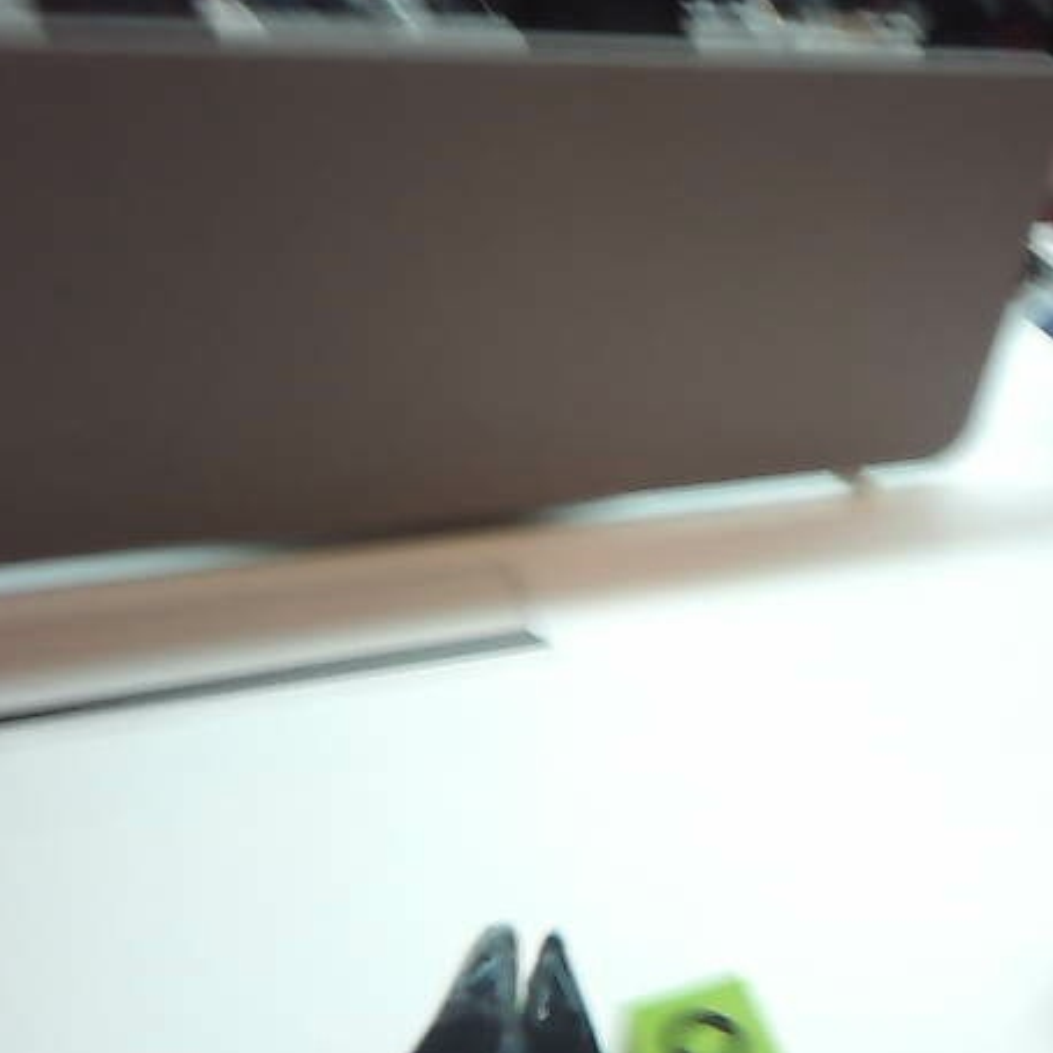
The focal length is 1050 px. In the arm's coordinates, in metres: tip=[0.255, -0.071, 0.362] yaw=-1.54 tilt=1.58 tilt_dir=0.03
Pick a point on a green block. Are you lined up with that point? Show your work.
Green block: pixel (699, 1042)
Where the gripper would land if it went straight down: below the picture
Gap right in the picture ≈ 0.045 m
Gap up in the picture ≈ 0.204 m
Picture right, in the arm's axes = (cos(yaw), sin(yaw)) = (cos(-1.54), sin(-1.54)) = (0.031, -1.000)
Picture up, in the arm's axes = (-sin(yaw), cos(yaw)) = (1.000, 0.031)
Move = gap right × picture right + gap up × picture up = 0.045 × (0.031, -1.000) + 0.204 × (1.000, 0.031) = (0.205, -0.039) m
New position = tip + move = (0.255, -0.071) + (0.205, -0.039) = (0.460, -0.110) m
Length of the move = √(0.205² + (-0.039)²) = 0.209 m
Lined up (within 0.02 m)? 0.209 ≥ 0.02, so no
